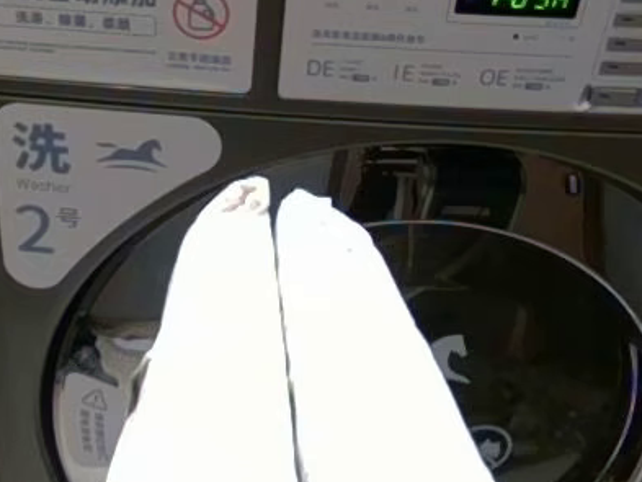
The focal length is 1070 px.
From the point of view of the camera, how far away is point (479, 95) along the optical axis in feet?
2.196

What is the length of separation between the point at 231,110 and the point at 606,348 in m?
0.347

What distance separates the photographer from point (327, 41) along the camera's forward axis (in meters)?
0.641

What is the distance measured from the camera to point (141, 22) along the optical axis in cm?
63.0

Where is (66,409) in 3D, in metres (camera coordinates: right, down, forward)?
(-0.202, 0.132, 0.828)

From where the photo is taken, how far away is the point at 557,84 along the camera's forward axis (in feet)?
2.194

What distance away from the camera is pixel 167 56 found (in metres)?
0.644

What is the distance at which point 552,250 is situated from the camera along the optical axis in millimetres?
762

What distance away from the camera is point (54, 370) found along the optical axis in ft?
2.651

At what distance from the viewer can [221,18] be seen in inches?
24.78

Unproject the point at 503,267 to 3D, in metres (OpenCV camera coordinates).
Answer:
(0.124, 0.019, 0.773)

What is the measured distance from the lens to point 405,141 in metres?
0.689

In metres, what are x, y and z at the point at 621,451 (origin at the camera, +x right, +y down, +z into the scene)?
(0.236, 0.169, 0.891)
